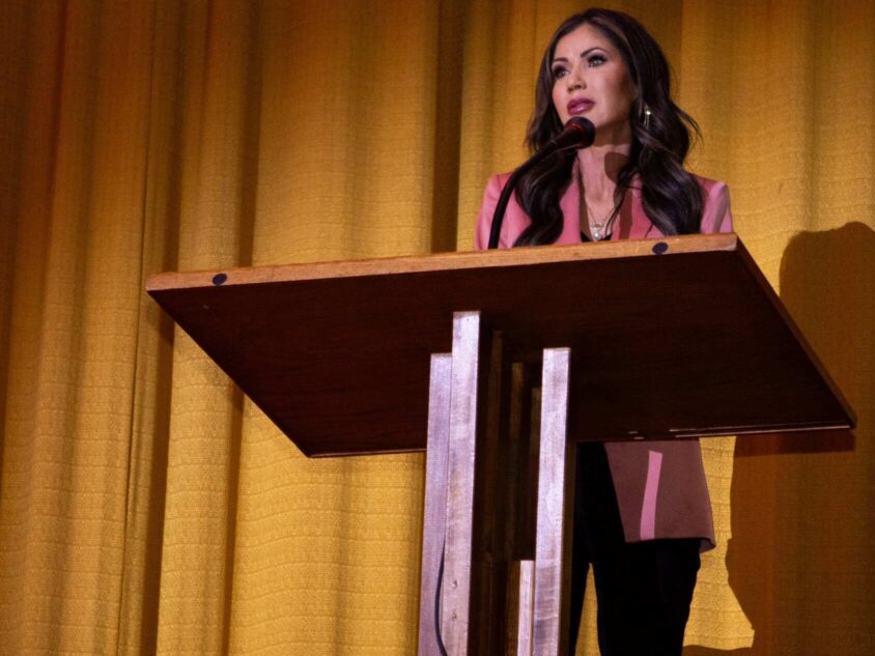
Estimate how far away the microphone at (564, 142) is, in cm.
621.0
